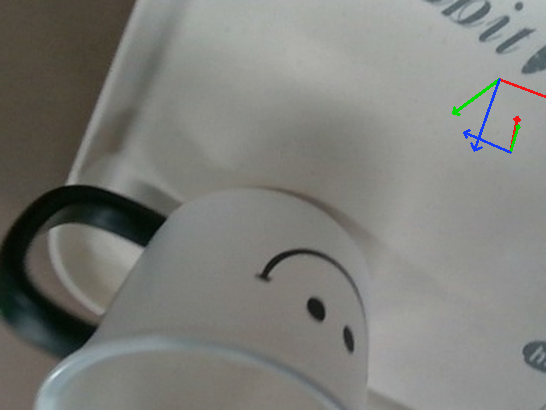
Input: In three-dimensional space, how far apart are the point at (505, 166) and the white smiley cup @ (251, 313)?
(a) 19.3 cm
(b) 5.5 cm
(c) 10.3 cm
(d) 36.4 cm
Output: c
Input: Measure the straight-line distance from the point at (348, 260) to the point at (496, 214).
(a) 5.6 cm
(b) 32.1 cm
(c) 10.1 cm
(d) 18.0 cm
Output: a
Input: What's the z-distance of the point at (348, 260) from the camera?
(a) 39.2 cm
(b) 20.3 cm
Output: b
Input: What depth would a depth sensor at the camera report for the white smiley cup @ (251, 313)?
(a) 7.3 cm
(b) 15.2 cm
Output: b
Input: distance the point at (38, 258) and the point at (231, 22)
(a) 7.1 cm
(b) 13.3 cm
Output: b
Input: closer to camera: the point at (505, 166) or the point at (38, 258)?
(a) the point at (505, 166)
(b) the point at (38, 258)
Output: a
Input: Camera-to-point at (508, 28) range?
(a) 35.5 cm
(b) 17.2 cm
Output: b
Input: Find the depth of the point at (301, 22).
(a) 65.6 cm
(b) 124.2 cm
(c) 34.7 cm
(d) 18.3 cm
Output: d
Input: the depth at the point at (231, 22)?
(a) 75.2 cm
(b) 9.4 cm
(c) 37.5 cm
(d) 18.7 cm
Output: d
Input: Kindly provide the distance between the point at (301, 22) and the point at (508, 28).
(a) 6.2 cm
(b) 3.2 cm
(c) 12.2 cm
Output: a
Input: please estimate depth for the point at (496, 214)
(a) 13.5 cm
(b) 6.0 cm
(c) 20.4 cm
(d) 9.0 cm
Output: c
